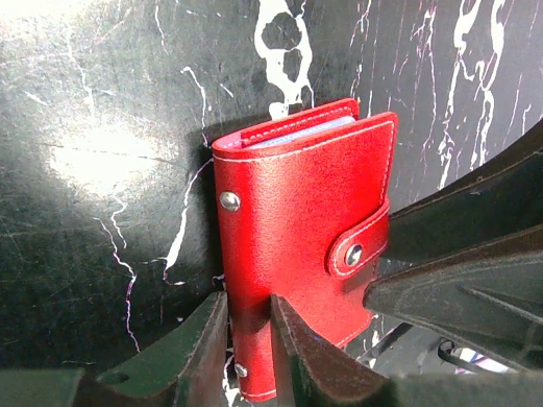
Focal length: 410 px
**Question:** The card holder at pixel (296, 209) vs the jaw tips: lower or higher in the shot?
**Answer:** higher

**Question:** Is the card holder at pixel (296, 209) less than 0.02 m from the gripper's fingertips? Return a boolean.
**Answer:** false

